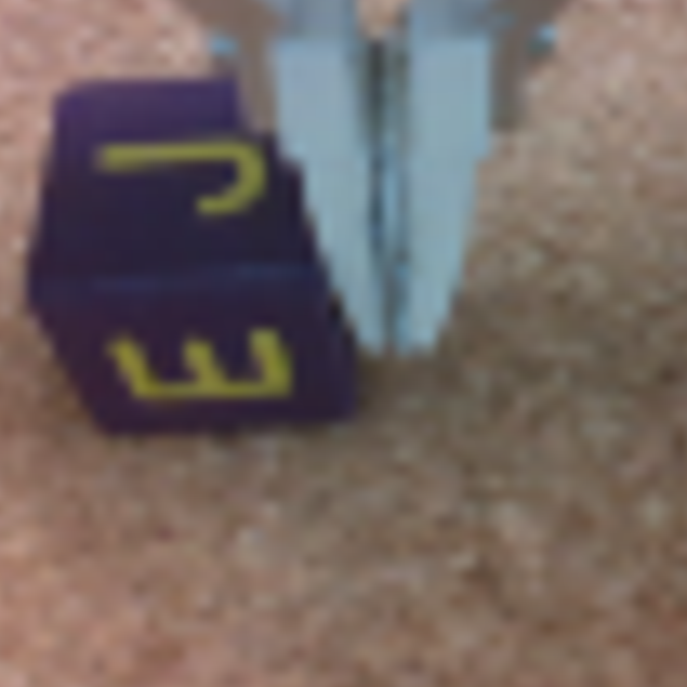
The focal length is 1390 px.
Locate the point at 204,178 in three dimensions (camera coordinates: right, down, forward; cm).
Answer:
(-2.5, -2.9, 24.7)

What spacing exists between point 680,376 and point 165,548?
0.239 feet

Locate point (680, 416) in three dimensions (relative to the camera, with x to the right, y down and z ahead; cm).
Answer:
(4.5, 1.0, 18.5)

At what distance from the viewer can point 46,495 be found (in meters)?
0.191

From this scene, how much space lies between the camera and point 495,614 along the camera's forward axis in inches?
6.84

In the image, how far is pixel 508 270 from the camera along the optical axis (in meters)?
0.202

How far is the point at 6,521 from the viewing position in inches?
7.48

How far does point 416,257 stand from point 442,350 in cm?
3.2

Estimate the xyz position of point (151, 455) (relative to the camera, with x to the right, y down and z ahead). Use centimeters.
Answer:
(-2.6, 1.5, 19.3)

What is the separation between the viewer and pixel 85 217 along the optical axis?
0.816 ft

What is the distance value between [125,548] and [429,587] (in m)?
0.040

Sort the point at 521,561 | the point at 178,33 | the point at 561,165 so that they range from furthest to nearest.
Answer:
the point at 178,33 > the point at 561,165 > the point at 521,561

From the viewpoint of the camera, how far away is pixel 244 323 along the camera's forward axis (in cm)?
25.0

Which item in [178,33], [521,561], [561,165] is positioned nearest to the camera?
[521,561]

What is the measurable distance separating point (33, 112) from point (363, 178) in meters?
0.058

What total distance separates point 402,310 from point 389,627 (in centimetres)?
7.2

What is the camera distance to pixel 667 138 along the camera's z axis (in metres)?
0.211

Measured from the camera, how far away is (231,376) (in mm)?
266

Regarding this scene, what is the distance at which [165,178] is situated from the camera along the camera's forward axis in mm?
249

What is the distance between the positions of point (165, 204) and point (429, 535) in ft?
0.304

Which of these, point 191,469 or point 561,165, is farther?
point 561,165

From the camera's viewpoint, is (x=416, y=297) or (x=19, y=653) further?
(x=416, y=297)

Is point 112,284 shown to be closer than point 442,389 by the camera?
No
